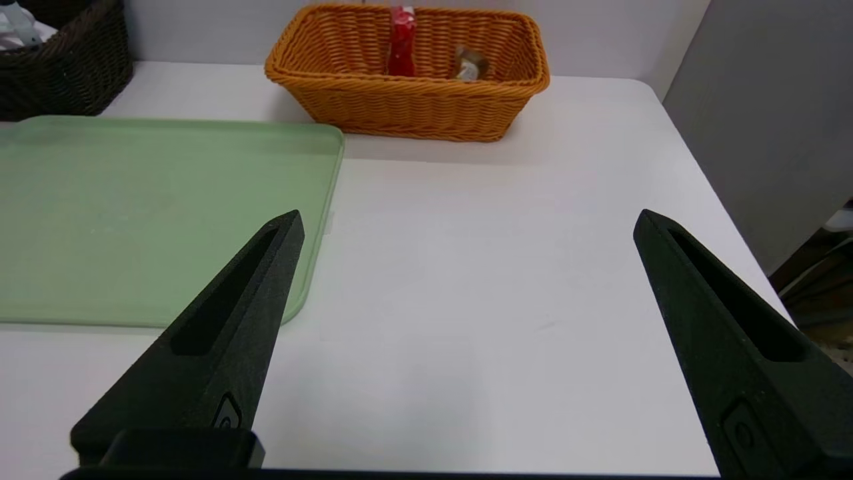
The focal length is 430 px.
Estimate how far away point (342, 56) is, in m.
0.569
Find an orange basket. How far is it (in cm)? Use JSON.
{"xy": [327, 59], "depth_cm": 55.6}
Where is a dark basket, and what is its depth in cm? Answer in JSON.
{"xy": [63, 79], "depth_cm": 46.4}
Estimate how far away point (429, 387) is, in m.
0.307
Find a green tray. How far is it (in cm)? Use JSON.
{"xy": [137, 197], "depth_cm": 41.9}
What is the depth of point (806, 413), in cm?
6.2
